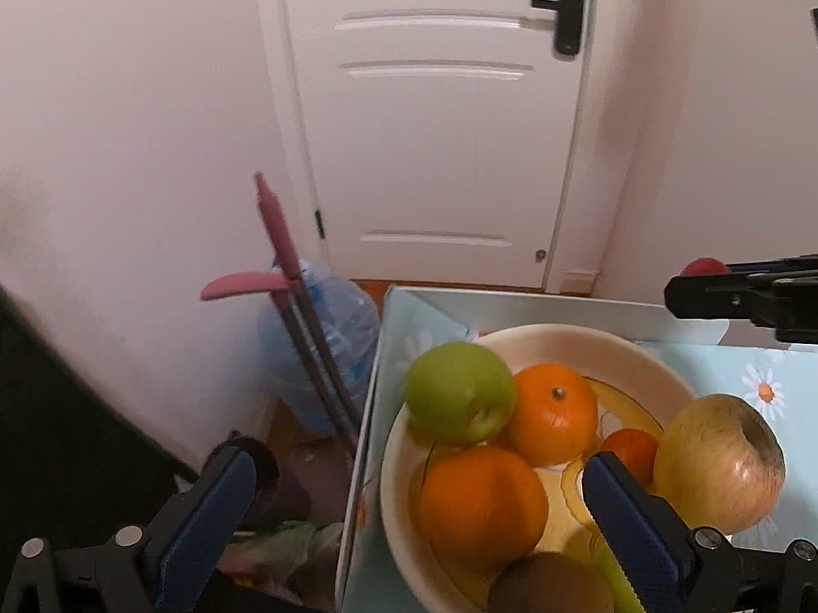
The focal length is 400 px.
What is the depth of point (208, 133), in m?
0.66
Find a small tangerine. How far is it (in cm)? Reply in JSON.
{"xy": [631, 452], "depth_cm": 18.7}
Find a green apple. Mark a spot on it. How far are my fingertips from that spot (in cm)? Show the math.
Where the fingertips would meet: at (419, 443), depth ≈ 13.1 cm
Green apple: at (460, 390), depth ≈ 17.2 cm
Ahead = object depth - fingertip depth = 17.2 - 13.1 = 4.1 cm
Right of the fingertips ≈ 1.8 cm
Down from the fingertips ≈ -1.2 cm
Straight-line distance = √(ahead² + right² + down²) = √(4.1² + 1.8² + (-1.2)²) = 4.6 cm
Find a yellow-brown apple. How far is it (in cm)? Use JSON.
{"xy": [721, 462], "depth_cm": 12.6}
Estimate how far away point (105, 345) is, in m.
0.47
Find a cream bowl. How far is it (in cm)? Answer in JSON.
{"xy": [561, 335], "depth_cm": 24.4}
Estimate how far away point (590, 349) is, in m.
0.24
